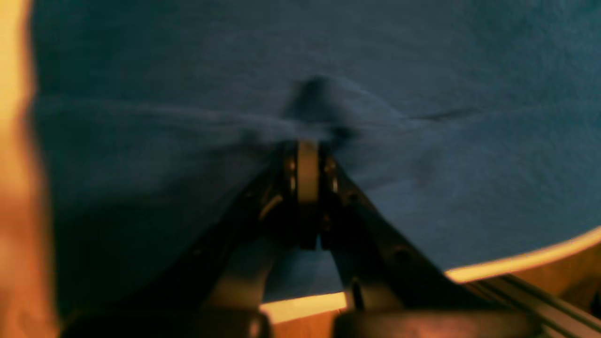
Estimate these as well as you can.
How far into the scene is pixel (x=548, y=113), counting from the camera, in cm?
Estimated at 15.2cm.
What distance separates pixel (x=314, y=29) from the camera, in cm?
11.8cm.
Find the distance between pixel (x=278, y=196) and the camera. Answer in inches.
Looks like 3.4in.
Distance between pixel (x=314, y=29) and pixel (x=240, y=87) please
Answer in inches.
The distance is about 1.7in.
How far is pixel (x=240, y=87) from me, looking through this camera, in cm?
Looks like 11.6cm.
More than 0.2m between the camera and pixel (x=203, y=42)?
nope
